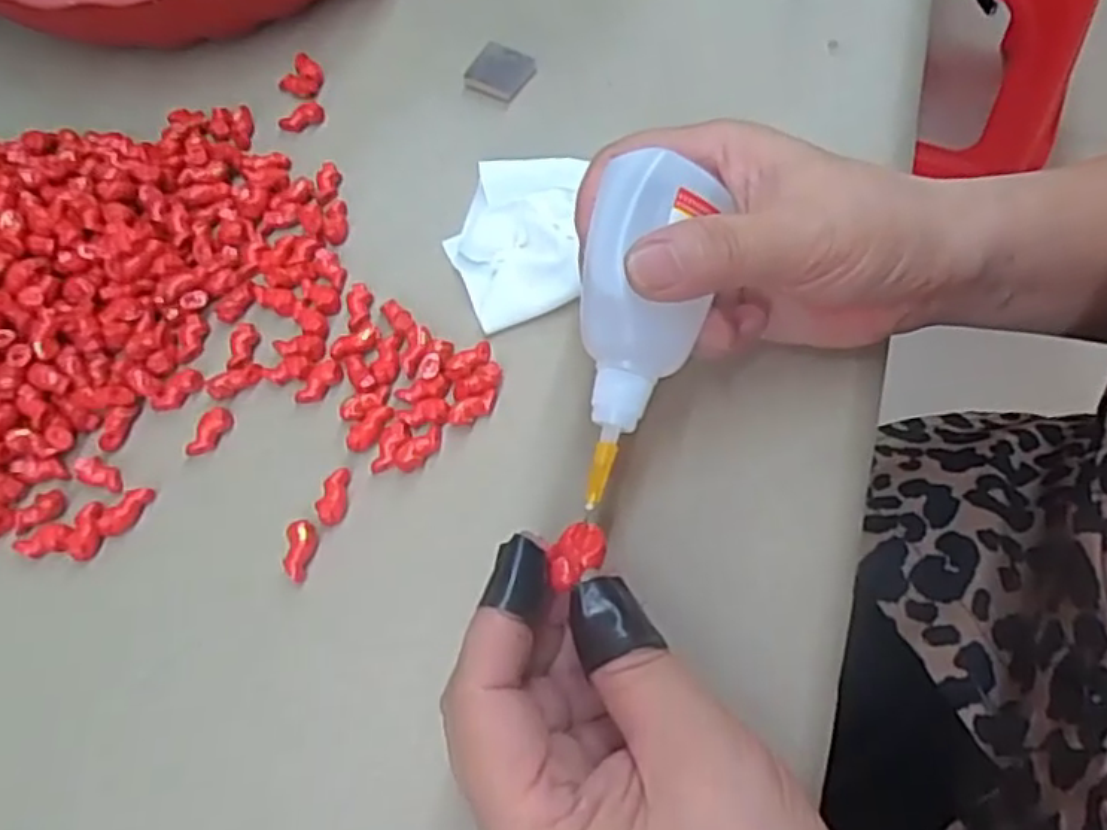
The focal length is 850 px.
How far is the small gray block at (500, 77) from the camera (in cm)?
36.9
